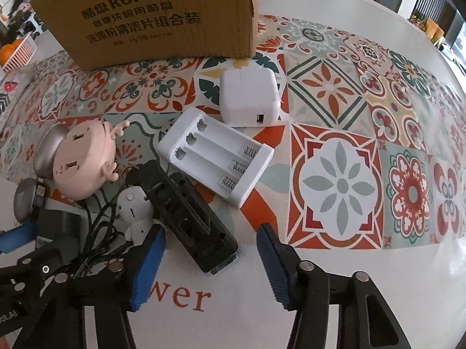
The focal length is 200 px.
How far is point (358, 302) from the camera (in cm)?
4.7
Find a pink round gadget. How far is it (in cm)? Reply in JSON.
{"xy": [84, 163], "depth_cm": 12.3}
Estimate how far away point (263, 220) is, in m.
0.132
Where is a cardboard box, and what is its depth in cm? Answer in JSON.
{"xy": [179, 13], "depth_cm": 12.7}
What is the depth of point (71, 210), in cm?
15.6
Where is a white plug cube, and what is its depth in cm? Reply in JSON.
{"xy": [249, 94], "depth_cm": 13.0}
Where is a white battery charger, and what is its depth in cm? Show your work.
Pixel: (220, 157)
Endpoints: (196, 180), (231, 127)
Size in pixels = sqrt((231 - 196)**2 + (180 - 127)**2) = 64 px
Actual size ~ 4.6 cm
Depth = focal length * actual size / size in pixels = 200 * 4.6 / 64 = 14.4 cm
